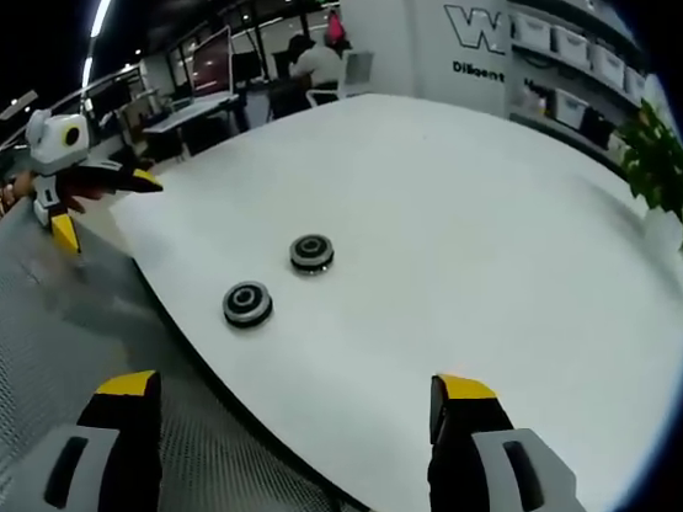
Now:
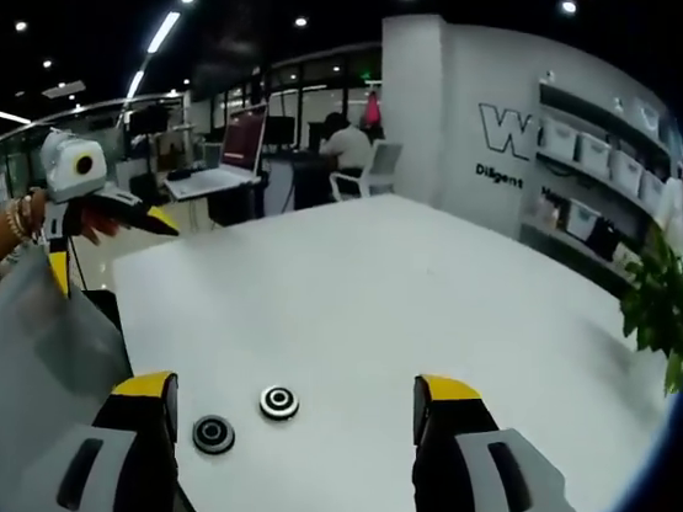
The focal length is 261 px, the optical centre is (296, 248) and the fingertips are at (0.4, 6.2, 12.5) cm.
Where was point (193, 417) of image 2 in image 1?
[222, 291]
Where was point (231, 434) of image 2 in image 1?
[266, 298]
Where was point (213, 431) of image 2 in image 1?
[246, 296]
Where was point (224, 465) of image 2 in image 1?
[262, 341]
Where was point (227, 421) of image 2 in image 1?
[260, 283]
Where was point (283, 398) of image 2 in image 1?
[315, 245]
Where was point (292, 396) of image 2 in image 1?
[325, 243]
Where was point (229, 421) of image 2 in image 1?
[262, 283]
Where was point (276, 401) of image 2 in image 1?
[307, 249]
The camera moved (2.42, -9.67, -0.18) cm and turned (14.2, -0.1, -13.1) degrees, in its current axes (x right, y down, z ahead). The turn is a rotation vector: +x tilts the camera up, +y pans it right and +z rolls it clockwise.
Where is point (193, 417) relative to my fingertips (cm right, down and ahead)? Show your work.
Same point in image 1: (222, 291)
Lens distortion: too large to triangulate
Estimated depth: about 22.7 cm
Right of the camera: about -11.3 cm
Down from the camera: about 18.7 cm
From the fingertips = (right, down, depth) - fingertips = (-11.3, 18.7, 22.7) - (0.4, 6.2, 12.5) = (-11.7, 12.5, 10.2) cm
Between the fingers? no
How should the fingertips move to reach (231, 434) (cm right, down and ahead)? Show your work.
Same point in image 1: (266, 298)
Lens distortion: too large to triangulate
Estimated depth: about 20.2 cm
Right of the camera: about -6.4 cm
Down from the camera: about 18.3 cm
From the fingertips = (right, down, depth) - fingertips = (-6.4, 18.3, 20.2) - (0.4, 6.2, 12.5) = (-6.8, 12.1, 7.7) cm
Between the fingers? no
